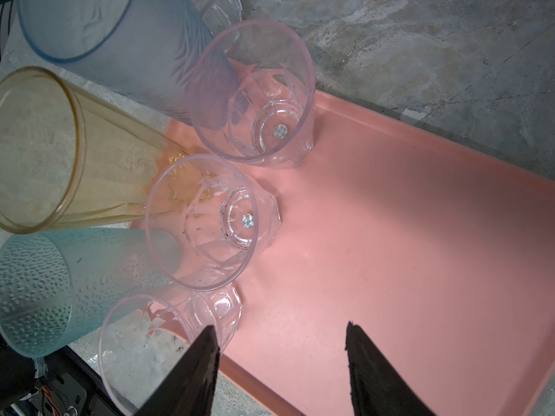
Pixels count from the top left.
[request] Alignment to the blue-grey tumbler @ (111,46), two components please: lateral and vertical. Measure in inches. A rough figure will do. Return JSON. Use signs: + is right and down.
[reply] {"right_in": -3, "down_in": -4}
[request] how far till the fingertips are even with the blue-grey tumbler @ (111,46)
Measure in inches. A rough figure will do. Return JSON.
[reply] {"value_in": 3}
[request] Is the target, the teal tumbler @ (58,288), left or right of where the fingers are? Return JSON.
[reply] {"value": "left"}
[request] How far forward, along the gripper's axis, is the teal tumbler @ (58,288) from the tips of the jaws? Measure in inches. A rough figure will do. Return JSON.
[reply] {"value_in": 2}
